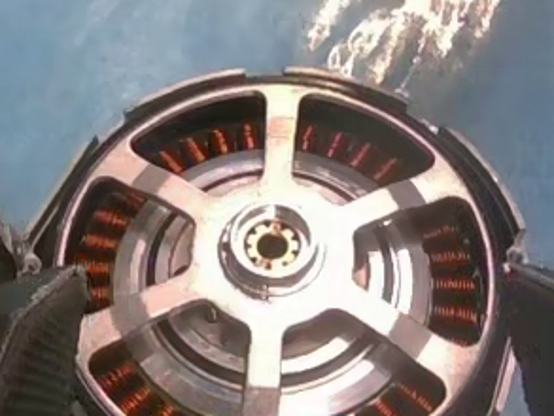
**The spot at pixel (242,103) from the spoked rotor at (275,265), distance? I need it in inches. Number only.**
1.5

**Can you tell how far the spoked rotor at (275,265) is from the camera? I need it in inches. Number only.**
5.2

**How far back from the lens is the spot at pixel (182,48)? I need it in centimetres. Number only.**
19.8

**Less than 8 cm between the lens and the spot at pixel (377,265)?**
No.

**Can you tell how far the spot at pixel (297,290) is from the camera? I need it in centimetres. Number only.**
13.1

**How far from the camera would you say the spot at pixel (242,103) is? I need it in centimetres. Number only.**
15.2

